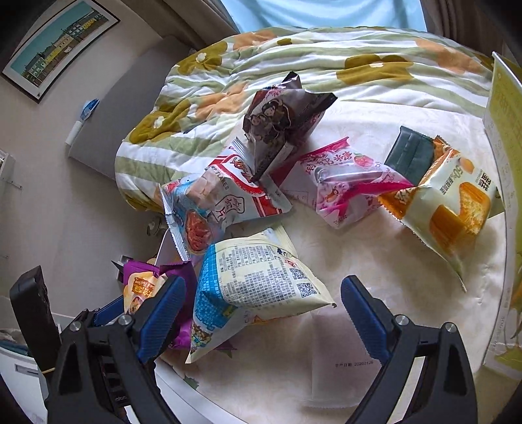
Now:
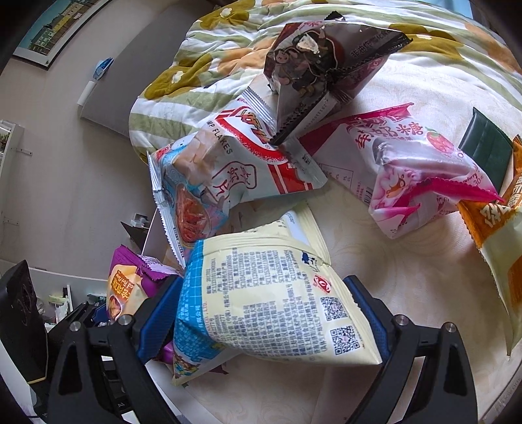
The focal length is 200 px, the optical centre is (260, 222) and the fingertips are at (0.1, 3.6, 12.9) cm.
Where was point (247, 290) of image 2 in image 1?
[245, 266]
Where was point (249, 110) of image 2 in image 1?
[238, 157]
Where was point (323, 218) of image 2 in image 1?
[291, 229]
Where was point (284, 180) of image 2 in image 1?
[263, 207]
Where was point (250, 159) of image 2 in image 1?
[241, 193]
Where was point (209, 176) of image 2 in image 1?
[214, 204]
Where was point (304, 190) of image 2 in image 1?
[277, 214]
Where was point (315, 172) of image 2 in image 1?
[284, 201]
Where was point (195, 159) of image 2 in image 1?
[204, 192]
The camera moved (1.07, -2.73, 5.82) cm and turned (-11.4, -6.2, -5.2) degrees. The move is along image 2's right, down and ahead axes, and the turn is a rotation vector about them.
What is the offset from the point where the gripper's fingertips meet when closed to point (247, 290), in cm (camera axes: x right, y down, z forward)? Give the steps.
Same point in image 1: (245, 266)
Lens distortion: small
With the camera's turn undone = (245, 266) rotated by (11.4, 6.2, 5.2) degrees = (265, 225)
Shift in y = 225 - 290 = -65 px
Pixels from centre = 225 - 222 = 3 px
Depth = (focal length * move down - pixels from centre * move ahead) / shift = (200 * (-2.73) - 3 * 5.82) / (-65) = (-546 - 17.46) / (-65) = -563.46 / (-65) = 8.7 cm
Right of the camera ≈ -0.6 cm
Down from the camera ≈ 3.1 cm
From the fingertips = (right, down, depth) - fingertips = (-0.6, 3.1, 8.7) - (0.1, 3.6, 12.9) = (-0.7, -0.5, -4.2) cm
Between the fingers? maybe
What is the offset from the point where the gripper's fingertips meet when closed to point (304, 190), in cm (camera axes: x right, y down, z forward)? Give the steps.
Same point in image 1: (277, 214)
Lens distortion: too large to triangulate
Depth by eye ≈ 13.3 cm
Right of the camera = (x - centre x) * depth / focal length = (304 - 260) * 13.3 / 200 = 2.9 cm
Down from the camera = (y - centre y) * depth / focal length = (190 - 222) * 13.3 / 200 = -2.1 cm
From the fingertips = (right, down, depth) - fingertips = (2.9, -2.1, 13.3) - (0.1, 3.6, 12.9) = (2.8, -5.7, 0.4) cm
Between the fingers? no
